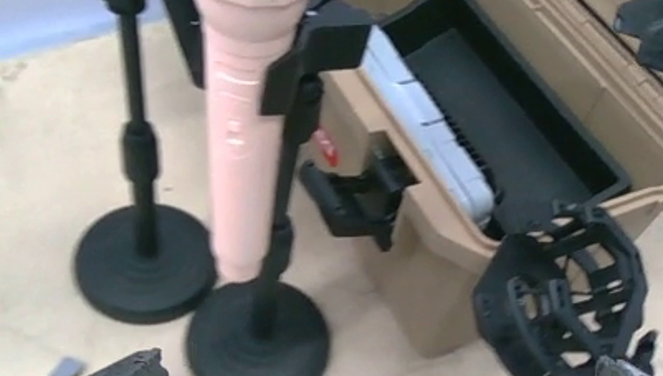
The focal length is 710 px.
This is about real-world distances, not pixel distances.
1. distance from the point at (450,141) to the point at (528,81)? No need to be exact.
0.16m
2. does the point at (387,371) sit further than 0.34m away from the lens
yes
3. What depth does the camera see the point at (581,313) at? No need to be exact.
0.36m
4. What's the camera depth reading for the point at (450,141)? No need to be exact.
0.52m
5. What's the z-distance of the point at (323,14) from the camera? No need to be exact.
0.33m
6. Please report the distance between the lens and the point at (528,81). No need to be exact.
0.64m
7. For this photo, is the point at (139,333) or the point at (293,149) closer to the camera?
the point at (293,149)
